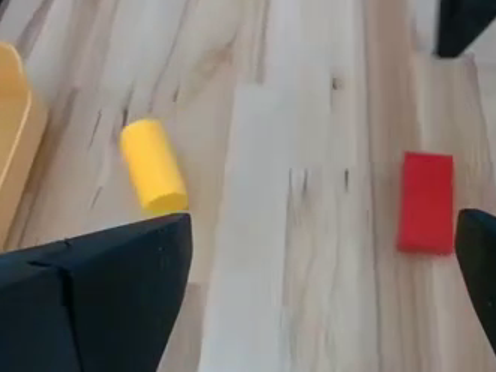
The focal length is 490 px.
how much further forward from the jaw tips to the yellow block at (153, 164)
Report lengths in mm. 191 mm
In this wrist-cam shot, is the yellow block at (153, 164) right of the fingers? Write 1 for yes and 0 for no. 0
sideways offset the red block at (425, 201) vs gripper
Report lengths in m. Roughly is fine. Right 0.08 m
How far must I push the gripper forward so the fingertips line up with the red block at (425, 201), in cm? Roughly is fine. 16 cm
